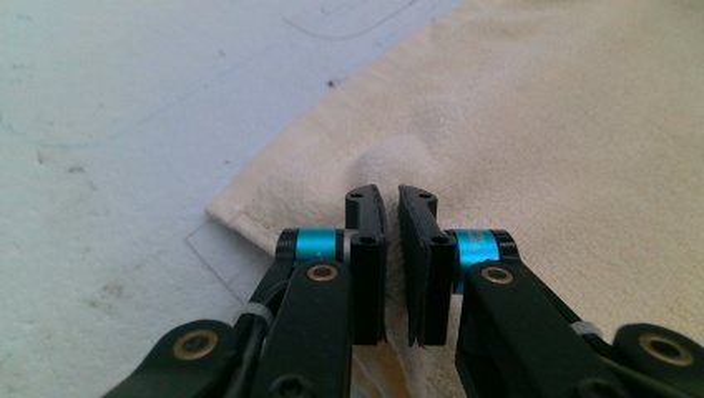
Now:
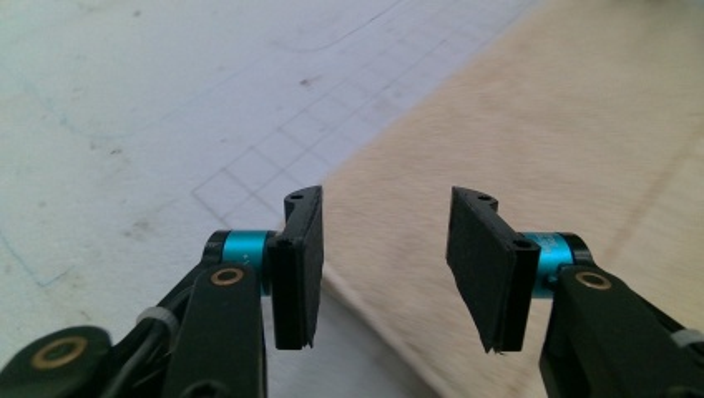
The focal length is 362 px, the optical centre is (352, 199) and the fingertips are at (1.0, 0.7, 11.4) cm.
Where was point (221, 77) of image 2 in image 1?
[222, 67]
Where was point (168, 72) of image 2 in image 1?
[150, 54]
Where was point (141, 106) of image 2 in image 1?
[112, 103]
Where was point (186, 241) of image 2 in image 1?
[178, 317]
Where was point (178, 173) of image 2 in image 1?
[165, 210]
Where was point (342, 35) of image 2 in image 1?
[375, 21]
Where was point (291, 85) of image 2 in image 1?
[312, 86]
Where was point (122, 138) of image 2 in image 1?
[84, 148]
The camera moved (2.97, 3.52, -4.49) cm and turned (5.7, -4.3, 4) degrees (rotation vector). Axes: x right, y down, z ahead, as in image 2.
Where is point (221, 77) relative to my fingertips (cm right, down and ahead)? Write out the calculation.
Same point in image 1: (222, 67)
Lens distortion: small
Corrected for the turn = (222, 67) rotated by (-5.7, 4.3, -4) degrees = (248, 117)
Disparity in y = 117 - 77 = 40 px
Pixels from centre = 117 - 199 = -82 px
Depth = (focal length * move down - pixels from centre * move ahead) / disparity = (362 * 3.52 - (-82) * (-4.49)) / 40 = (1274.24 - 368.18) / 40 = 906.06 / 40 = 22.7 cm
Right of the camera = (x - centre x) * depth / focal length = (221 - 352) * 22.7 / 362 = -8.2 cm
Down from the camera = (y - centre y) * depth / focal length = (77 - 199) * 22.7 / 362 = -7.7 cm
From the fingertips = (right, down, depth) - fingertips = (-8.2, -7.7, 22.7) - (1.0, 0.7, 11.4) = (-9.2, -8.4, 11.3) cm
Between the fingers? no
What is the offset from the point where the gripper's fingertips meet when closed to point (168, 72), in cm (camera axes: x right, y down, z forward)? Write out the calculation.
Same point in image 1: (150, 54)
Lens distortion: small
Corrected for the turn = (150, 54) rotated by (-5.7, 4.3, -4) degrees = (182, 111)
Disparity in y = 111 - 72 = 39 px
Pixels from centre = 111 - 199 = -88 px
Depth = (focal length * move down - pixels from centre * move ahead) / disparity = (362 * 3.52 - (-88) * (-4.49)) / 39 = (1274.24 - 395.12) / 39 = 879.12 / 39 = 22.5 cm
Right of the camera ≈ -11.6 cm
Down from the camera ≈ -8.0 cm
From the fingertips = (right, down, depth) - fingertips = (-11.6, -8.0, 22.5) - (1.0, 0.7, 11.4) = (-12.6, -8.7, 11.1) cm
Between the fingers? no
